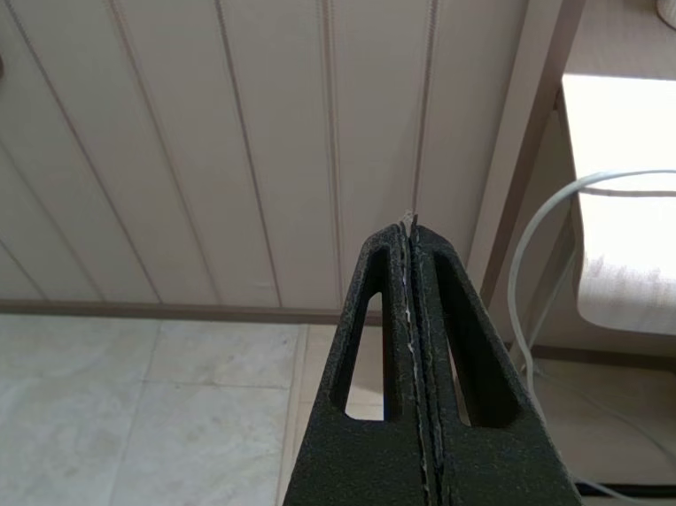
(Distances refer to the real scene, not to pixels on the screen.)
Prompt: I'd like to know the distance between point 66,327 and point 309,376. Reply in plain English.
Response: The estimated distance from point 309,376 to point 66,327 is 50.5 cm.

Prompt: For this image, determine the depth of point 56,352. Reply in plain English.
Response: The distance between the lens and point 56,352 is 114.5 cm.

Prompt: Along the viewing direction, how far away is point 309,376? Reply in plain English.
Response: Along the camera's viewing axis, point 309,376 is 111.5 cm out.

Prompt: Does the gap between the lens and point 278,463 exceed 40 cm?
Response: Yes.

